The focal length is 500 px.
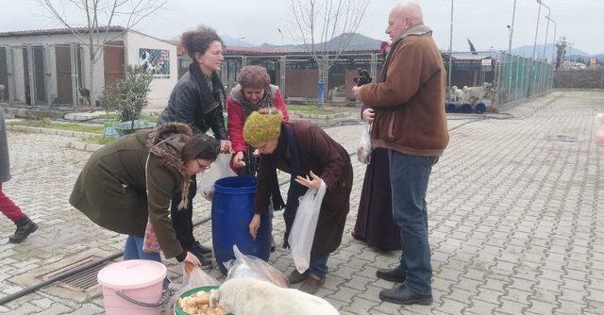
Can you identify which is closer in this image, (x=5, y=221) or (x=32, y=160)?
(x=5, y=221)

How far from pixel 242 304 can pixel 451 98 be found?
17682 millimetres

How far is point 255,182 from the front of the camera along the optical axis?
12.3 ft

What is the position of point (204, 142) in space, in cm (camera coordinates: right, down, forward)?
(-55, -8, 279)

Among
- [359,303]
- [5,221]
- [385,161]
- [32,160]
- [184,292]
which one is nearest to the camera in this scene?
[184,292]

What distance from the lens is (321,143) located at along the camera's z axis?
10.7 ft

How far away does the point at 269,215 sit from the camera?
3684mm

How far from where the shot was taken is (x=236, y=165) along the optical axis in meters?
3.90

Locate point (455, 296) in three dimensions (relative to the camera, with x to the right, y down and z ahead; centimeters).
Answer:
(108, 98, 351)

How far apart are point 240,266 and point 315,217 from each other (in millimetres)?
581

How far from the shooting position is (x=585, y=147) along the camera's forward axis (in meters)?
10.5

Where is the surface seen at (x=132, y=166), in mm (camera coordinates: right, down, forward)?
(-1008, 53, 2969)

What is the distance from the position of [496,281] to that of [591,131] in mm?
11484

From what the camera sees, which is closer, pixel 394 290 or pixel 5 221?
pixel 394 290

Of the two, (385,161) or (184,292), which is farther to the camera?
(385,161)

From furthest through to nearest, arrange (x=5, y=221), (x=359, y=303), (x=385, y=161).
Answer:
(x=5, y=221)
(x=385, y=161)
(x=359, y=303)

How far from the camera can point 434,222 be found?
5207 millimetres

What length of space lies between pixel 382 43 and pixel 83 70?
14.7 metres

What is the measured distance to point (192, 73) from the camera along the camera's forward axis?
12.4 feet

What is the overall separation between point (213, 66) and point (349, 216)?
2.42 m

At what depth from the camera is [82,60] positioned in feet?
54.1

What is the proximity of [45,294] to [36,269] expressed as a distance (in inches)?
19.8

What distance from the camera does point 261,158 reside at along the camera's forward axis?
3381 millimetres
